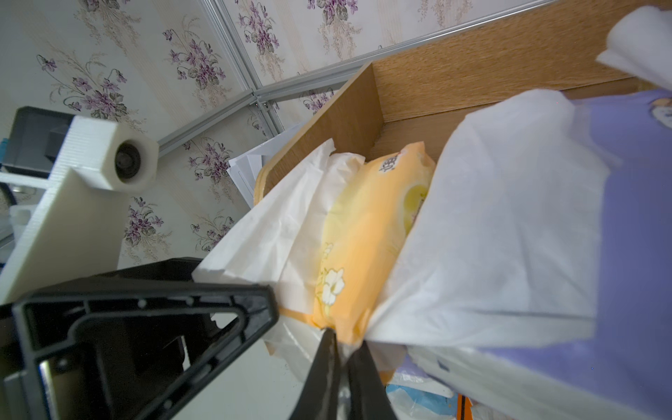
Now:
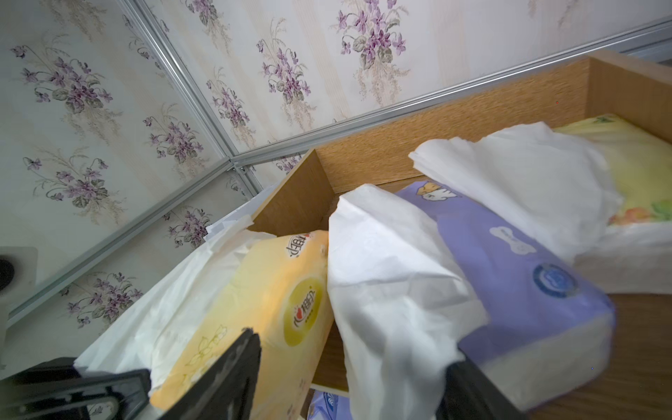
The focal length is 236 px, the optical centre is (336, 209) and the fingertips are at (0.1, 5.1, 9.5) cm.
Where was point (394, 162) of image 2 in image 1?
[466, 84]
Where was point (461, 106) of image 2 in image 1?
[577, 5]
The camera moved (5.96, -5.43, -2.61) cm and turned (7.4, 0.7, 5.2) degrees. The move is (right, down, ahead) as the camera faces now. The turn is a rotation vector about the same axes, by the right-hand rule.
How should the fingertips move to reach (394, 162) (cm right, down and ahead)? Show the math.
In image 1: (466, 84)
Lens distortion: small
Corrected for the turn = (466, 84) rotated by (-7.4, -0.7, -5.2) degrees = (445, 111)
Shift in x = 445 - 394 = 51 px
Pixels from centre = 445 - 336 = 109 px
Depth = (focal length * move right - pixels from centre * move ahead) / shift = (236 * 5.96 - 109 * (-2.61)) / 51 = (1406.56 - (-284.49)) / 51 = 1691.05 / 51 = 33.2 cm
Right of the camera: about 8.1 cm
Down from the camera: about -6.0 cm
Offset = (right, down, depth) - fingertips = (8.1, -6.0, 33.2) - (0.1, 5.1, 9.5) = (8.0, -11.1, 23.7) cm
Would the fingertips close on that exact spot? no
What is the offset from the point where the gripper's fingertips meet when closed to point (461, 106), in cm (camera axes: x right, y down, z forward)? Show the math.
In image 1: (577, 5)
Lens distortion: small
Corrected for the turn = (577, 5) rotated by (-7.4, -0.7, -5.2) degrees = (532, 37)
Shift in x = 532 - 461 = 71 px
Pixels from centre = 532 - 336 = 196 px
Depth = (focal length * move right - pixels from centre * move ahead) / shift = (236 * 5.96 - 196 * (-2.61)) / 71 = (1406.56 - (-511.56)) / 71 = 1918.12 / 71 = 27.0 cm
Right of the camera: about 14.3 cm
Down from the camera: about -11.0 cm
Offset = (right, down, depth) - fingertips = (14.3, -11.0, 27.0) - (0.1, 5.1, 9.5) = (14.2, -16.1, 17.5) cm
Would the fingertips close on that exact spot? no
